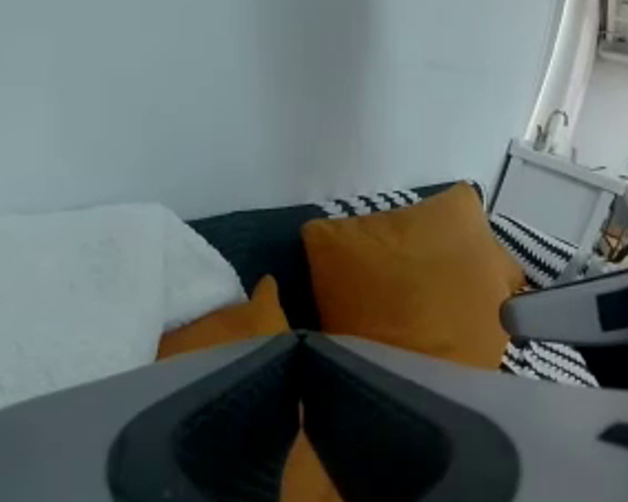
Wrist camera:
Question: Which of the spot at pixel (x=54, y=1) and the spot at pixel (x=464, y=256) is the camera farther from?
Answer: the spot at pixel (x=464, y=256)

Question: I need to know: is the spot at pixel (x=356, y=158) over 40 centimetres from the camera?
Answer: yes

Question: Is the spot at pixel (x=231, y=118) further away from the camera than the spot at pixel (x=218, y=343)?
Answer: yes

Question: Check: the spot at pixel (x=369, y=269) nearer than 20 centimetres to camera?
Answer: no

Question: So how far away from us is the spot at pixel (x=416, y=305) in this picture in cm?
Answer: about 46.0 centimetres

